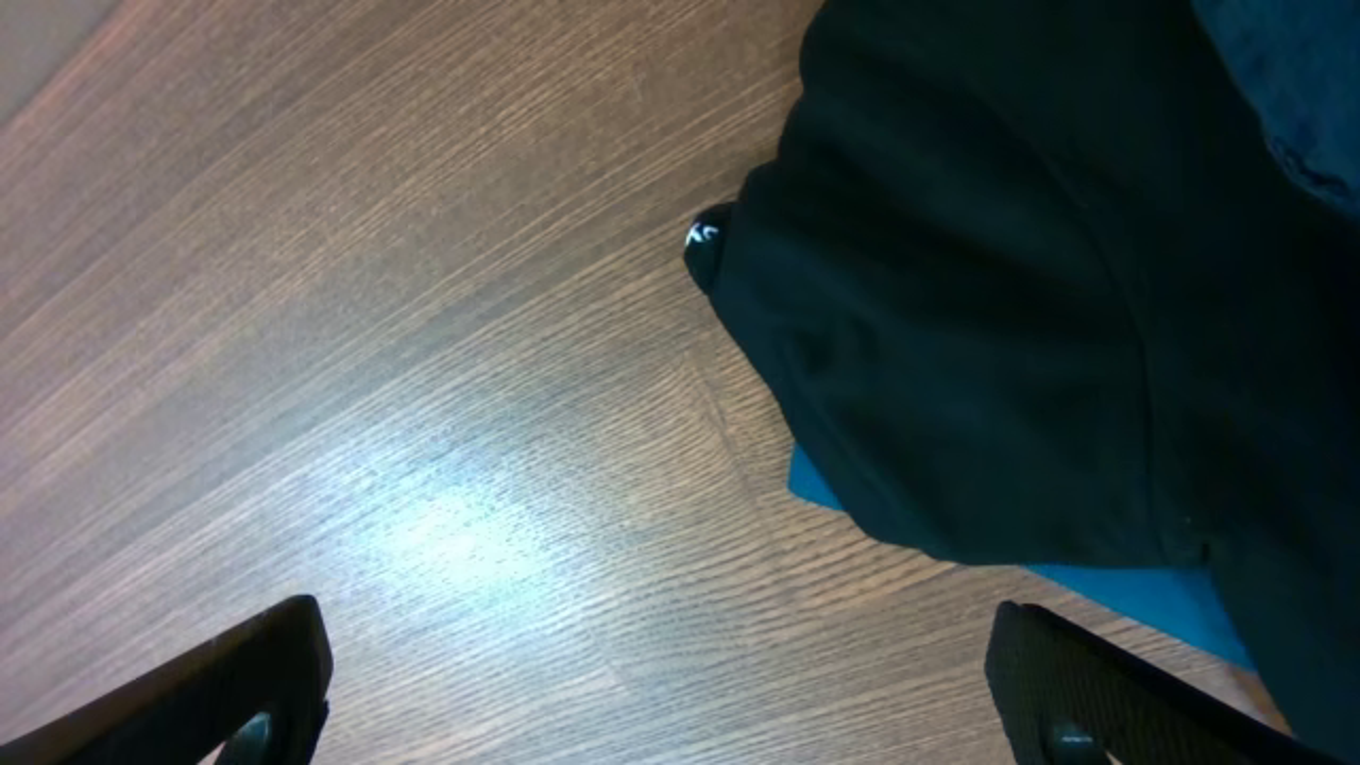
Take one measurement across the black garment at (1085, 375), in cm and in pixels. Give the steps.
Real span ~ 14.1 cm
Opposite edges: (997, 561), (1227, 77)
Apparent span = sqrt((1227 - 997)**2 + (561 - 77)**2) = 536 px
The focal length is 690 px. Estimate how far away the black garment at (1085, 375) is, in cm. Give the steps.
Depth = focal length * real span / apparent span = 690 * 14.1 / 536 = 18.2 cm
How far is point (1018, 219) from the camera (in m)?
0.190
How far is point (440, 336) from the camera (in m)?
0.276
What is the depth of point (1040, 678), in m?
0.084
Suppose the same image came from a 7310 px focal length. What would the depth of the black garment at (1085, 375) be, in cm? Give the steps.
Depth = focal length * real span / apparent span = 7310 * 14.1 / 536 = 192.3 cm
